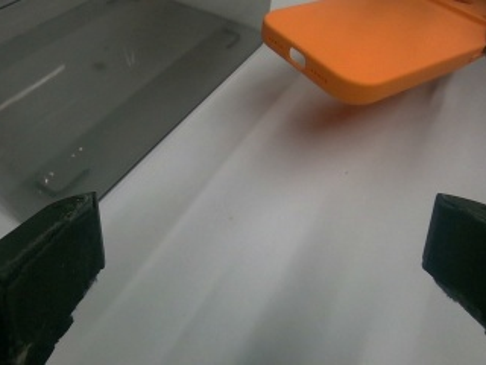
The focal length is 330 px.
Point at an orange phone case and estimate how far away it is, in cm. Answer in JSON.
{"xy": [369, 47], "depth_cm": 15.6}
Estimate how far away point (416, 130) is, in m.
0.216
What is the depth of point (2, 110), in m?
0.208
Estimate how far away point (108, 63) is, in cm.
24.0
